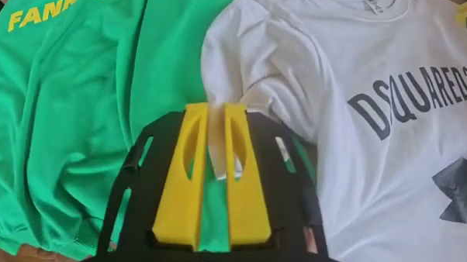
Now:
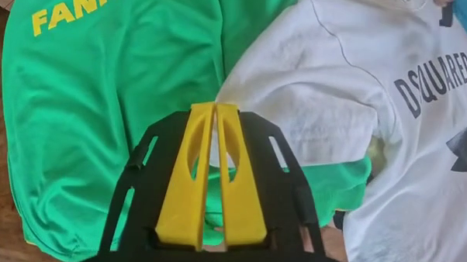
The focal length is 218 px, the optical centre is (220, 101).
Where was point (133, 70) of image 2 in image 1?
[60, 63]
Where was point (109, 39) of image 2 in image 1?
[55, 38]
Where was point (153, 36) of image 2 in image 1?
[87, 37]
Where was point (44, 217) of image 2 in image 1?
out of view
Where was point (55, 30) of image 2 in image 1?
[24, 28]
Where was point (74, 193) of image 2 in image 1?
out of view
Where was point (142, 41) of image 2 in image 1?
[77, 40]
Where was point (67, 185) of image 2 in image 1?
out of view
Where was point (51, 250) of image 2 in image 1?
out of view
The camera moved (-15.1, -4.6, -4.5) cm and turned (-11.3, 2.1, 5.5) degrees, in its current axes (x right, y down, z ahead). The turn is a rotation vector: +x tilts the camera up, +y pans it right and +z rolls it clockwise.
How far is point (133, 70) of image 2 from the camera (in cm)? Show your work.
In image 1: (60, 63)
Lens distortion: too large to triangulate
Estimated depth: about 32.8 cm
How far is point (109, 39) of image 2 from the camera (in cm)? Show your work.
In image 1: (55, 38)
Lens distortion: too large to triangulate
Estimated depth: about 35.0 cm
